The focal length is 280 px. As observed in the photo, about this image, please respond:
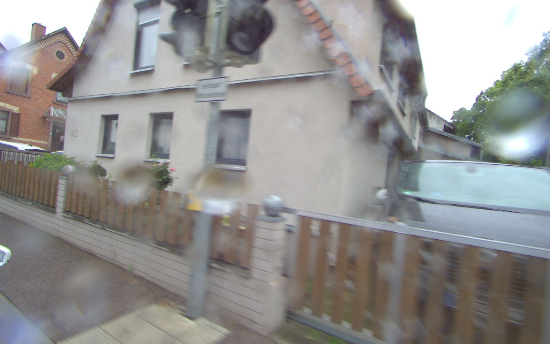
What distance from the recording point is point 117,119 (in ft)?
23.0

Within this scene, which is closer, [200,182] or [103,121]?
[200,182]

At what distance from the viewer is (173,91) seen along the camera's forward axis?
5.82m

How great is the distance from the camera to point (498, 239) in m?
2.25

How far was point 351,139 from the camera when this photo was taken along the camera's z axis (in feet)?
13.4

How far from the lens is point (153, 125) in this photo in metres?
6.26

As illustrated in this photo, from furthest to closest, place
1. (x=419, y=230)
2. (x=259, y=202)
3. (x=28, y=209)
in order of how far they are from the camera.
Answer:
(x=28, y=209) > (x=259, y=202) > (x=419, y=230)

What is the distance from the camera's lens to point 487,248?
76.4 inches

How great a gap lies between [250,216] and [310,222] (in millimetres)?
1049

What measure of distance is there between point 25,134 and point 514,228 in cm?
2611

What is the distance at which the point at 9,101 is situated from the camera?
18701 millimetres

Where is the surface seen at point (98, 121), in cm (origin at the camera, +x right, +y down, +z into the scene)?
(-456, -142, 724)

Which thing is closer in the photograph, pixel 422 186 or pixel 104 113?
pixel 422 186

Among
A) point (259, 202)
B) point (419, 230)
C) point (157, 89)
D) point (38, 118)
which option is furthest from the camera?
point (38, 118)

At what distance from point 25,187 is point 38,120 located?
64.3ft

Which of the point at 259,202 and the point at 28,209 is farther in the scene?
the point at 28,209

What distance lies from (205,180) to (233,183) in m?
0.66

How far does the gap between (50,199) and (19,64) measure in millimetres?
21067

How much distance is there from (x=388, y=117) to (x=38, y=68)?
81.7 ft

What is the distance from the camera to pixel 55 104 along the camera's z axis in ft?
67.4

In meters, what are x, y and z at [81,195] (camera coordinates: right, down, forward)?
(-2.91, 0.23, 4.23)

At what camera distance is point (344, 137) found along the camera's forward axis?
12.9 feet

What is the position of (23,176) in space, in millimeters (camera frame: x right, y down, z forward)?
(-4770, -62, 5337)
